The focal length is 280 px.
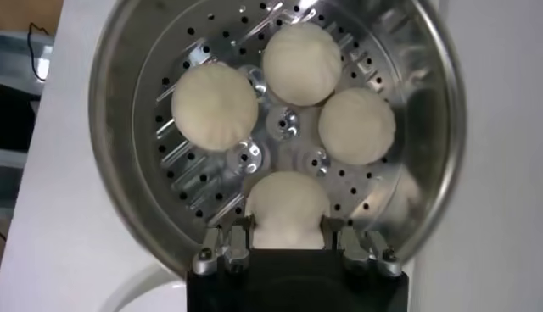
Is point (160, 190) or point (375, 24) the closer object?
point (160, 190)

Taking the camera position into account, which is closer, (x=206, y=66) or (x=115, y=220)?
(x=206, y=66)

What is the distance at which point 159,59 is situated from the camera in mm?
252

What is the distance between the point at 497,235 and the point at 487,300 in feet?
0.36

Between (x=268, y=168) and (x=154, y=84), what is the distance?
0.423 feet

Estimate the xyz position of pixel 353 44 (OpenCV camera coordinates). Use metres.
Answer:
(0.082, -0.120, 0.292)

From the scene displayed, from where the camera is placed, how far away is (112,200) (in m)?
0.18

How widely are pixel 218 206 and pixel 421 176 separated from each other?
195 millimetres

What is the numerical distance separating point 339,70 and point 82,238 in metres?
0.39

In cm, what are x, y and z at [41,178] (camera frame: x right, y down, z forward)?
(-31.3, 2.6, 37.5)

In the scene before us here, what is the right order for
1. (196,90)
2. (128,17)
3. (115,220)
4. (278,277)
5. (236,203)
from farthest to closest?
(115,220) > (236,203) > (196,90) > (128,17) > (278,277)

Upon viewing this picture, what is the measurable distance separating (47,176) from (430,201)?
46.2 cm

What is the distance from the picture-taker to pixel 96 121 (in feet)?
0.61

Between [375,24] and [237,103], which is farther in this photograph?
[375,24]

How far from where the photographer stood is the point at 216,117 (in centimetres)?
23.4

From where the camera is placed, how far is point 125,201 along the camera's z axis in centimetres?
18.6

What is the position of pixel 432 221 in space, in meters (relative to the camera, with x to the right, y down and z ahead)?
(0.133, 0.053, 0.236)

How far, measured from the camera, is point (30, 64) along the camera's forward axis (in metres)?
0.88

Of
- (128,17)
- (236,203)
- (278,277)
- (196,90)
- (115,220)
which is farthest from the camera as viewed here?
(115,220)

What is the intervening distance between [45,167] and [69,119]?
0.234 feet

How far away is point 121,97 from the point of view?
214 mm

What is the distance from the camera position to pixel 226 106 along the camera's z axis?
23.5 cm

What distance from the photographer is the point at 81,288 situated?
37.2cm
